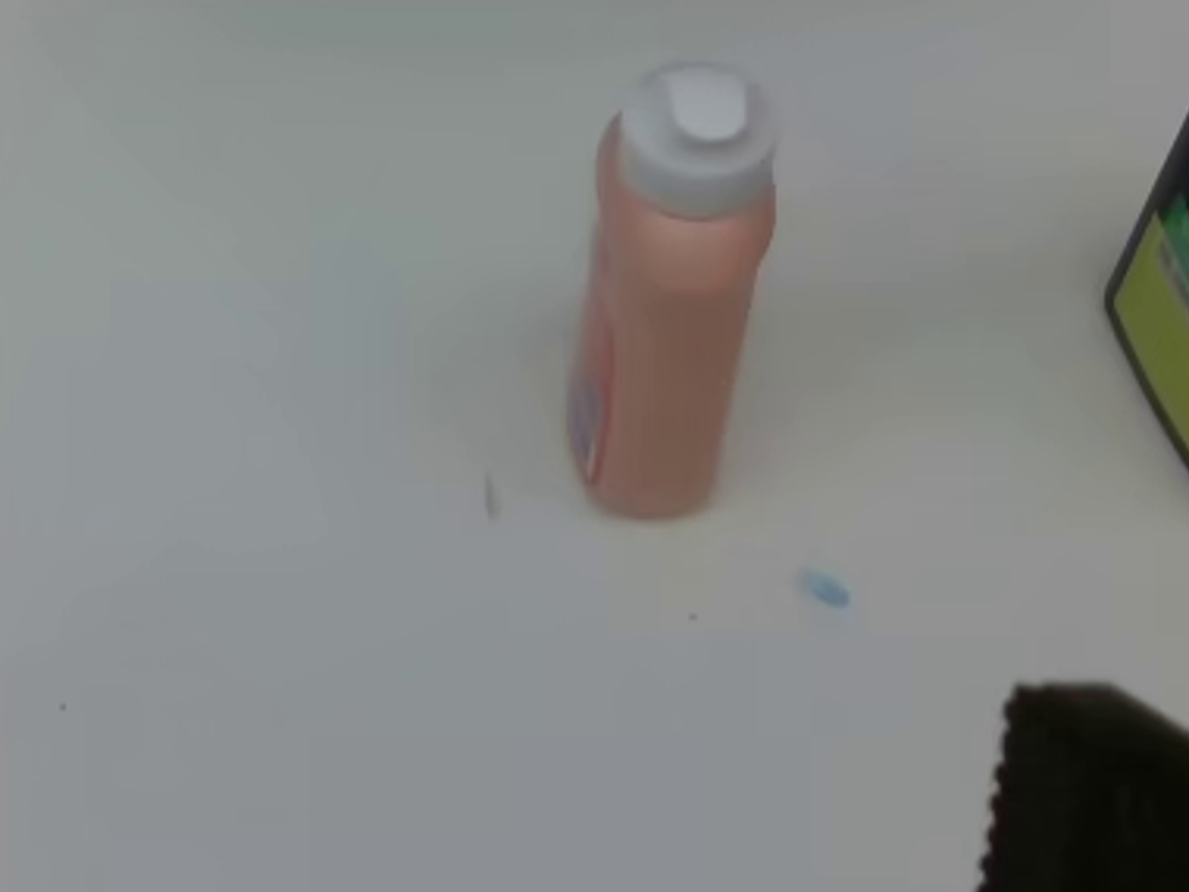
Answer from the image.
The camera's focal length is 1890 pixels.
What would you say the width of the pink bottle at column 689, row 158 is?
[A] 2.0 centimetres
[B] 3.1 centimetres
[B] 3.1 centimetres
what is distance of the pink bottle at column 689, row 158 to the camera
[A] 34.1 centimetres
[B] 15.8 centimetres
[A] 34.1 centimetres
